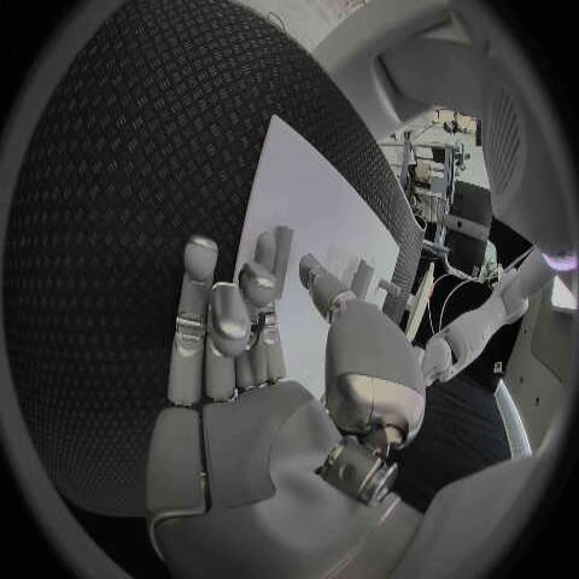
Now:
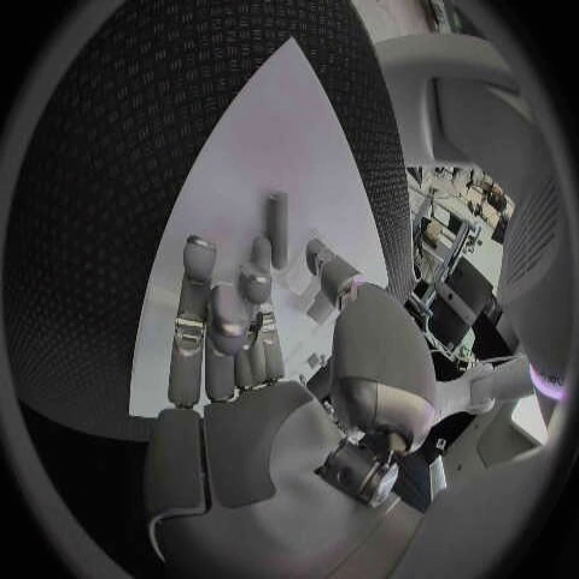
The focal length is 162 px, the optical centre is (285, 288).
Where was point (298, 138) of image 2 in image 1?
[301, 188]
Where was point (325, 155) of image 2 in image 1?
[322, 188]
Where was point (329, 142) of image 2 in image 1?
[322, 176]
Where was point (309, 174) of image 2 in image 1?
[316, 210]
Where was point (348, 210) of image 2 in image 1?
[350, 217]
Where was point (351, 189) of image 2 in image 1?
[348, 200]
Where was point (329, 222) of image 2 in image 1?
[340, 235]
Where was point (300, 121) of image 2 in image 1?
[299, 174]
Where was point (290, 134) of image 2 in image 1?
[295, 189]
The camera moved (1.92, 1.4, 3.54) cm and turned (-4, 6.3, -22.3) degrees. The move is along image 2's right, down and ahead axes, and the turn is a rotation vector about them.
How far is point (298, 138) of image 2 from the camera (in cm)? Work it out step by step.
In image 1: (301, 188)
Lens distortion: too large to triangulate
Estimated depth: about 9.9 cm
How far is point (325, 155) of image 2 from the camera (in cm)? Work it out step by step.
In image 1: (322, 188)
Lens distortion: too large to triangulate
Estimated depth: about 11.5 cm
